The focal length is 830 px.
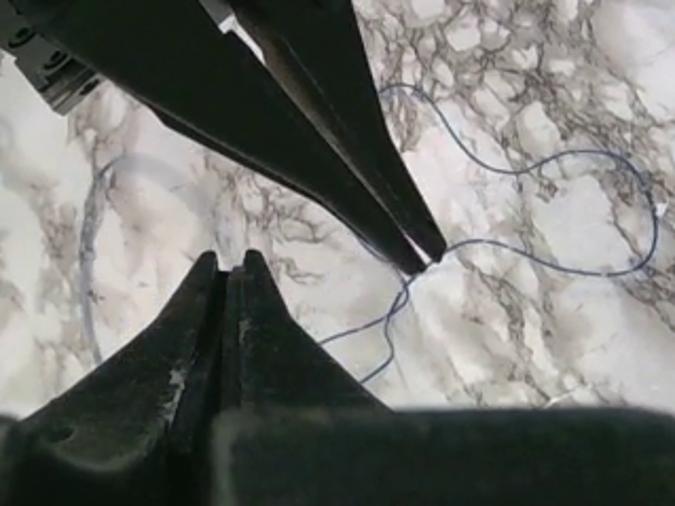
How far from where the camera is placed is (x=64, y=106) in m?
0.196

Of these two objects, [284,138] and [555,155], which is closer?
[284,138]

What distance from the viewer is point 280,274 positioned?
1.622ft

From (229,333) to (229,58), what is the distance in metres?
0.061

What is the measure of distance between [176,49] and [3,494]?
0.360 ft

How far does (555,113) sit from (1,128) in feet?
1.369

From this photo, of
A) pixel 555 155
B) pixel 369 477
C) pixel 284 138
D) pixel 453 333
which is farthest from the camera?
pixel 555 155

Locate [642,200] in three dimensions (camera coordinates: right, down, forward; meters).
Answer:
(0.161, -0.029, 0.453)

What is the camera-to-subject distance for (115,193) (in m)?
0.562

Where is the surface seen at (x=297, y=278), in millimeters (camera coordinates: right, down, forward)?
(-24, 14, 489)

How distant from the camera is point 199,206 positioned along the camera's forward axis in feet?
1.756

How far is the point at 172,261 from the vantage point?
520 millimetres

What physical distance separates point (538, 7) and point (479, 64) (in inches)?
2.26

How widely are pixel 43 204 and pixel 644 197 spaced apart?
392 millimetres

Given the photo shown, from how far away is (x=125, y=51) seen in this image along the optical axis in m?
0.128

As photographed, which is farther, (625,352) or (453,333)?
(453,333)

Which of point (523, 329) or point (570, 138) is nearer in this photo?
point (523, 329)

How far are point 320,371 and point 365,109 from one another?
8.7 centimetres

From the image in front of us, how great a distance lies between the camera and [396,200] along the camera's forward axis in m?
0.182

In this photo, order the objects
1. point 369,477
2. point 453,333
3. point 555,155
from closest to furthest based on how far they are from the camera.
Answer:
point 369,477, point 453,333, point 555,155

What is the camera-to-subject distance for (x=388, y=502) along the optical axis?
1.30 inches

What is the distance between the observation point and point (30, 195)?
584 millimetres

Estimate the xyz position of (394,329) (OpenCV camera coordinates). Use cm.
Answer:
(3.0, 4.0, 45.8)
